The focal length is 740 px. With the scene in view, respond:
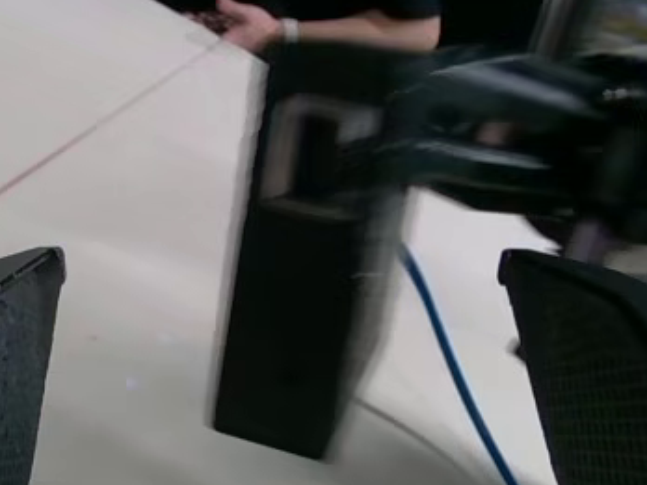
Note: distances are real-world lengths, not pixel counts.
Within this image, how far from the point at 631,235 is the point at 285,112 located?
0.09 metres

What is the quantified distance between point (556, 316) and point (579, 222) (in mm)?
91

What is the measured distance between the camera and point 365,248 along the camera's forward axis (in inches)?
5.21

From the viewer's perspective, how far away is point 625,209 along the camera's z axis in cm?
17.2

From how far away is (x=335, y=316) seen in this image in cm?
13.5

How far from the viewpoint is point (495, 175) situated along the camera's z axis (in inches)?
6.37

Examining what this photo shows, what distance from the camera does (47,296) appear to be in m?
0.09

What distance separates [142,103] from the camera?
487 mm

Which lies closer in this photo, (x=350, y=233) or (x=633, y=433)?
(x=633, y=433)

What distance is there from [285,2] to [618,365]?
93.9cm

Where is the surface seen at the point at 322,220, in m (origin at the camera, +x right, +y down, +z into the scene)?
(0.000, -0.004, 0.129)

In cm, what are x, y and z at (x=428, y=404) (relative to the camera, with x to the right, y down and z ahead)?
(4.9, 7.7, 36.4)

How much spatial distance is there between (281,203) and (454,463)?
9.55 inches

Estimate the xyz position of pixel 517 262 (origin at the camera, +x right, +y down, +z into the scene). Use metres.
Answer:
(0.026, 0.003, 0.104)

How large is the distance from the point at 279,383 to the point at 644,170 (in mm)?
94

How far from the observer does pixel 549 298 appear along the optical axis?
0.10 metres

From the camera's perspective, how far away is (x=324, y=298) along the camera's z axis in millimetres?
133

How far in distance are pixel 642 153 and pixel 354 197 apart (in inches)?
3.01

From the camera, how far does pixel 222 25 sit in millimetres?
891
